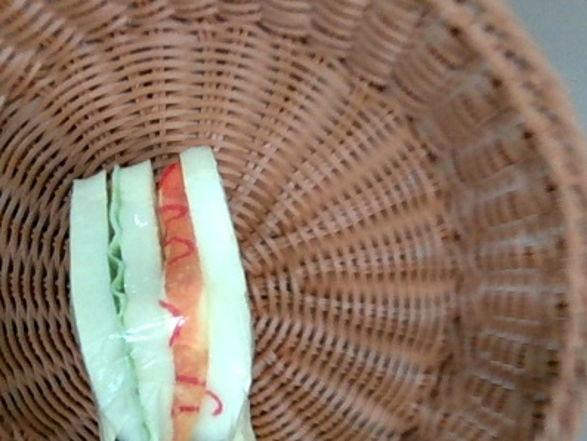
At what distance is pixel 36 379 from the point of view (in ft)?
0.779

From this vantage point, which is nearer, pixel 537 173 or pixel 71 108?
pixel 537 173

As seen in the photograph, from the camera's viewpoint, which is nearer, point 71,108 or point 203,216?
point 203,216

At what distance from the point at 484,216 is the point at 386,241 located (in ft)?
0.127

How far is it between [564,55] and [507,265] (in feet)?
0.322

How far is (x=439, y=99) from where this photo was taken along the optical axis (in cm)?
22.1

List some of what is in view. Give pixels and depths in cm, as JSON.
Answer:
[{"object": "sandwich", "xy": [164, 324], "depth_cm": 13.7}]

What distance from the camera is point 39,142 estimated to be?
0.228 m

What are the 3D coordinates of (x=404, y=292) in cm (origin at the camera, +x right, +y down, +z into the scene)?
(4.6, 3.0, 24.2)

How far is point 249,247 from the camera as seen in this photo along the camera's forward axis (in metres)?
0.236

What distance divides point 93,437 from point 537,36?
0.843 ft

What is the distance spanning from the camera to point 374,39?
0.716 feet

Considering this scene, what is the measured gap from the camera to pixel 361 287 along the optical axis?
239mm

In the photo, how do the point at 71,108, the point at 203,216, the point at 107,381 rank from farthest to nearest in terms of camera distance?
the point at 71,108 → the point at 203,216 → the point at 107,381

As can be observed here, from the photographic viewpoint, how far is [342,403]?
9.66 inches

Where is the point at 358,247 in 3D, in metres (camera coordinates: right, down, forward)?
(0.026, 0.012, 0.237)

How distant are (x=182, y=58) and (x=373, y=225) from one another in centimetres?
10.2

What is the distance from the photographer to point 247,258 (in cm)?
23.6
